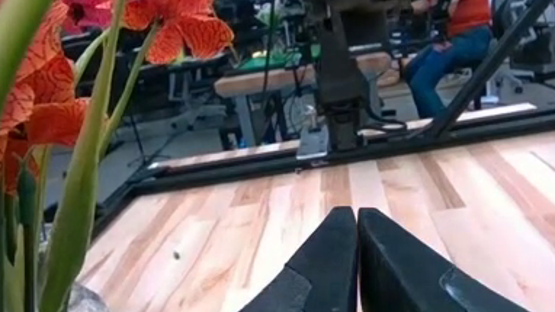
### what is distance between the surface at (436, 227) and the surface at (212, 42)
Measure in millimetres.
Approx. 436 millimetres

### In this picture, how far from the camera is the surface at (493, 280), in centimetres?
Approx. 39.5 centimetres

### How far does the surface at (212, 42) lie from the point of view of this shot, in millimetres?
Approx. 130 millimetres

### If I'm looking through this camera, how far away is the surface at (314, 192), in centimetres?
Approx. 66.8 centimetres

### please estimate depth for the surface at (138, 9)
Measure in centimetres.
Approx. 12.6 centimetres

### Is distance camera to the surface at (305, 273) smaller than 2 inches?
No

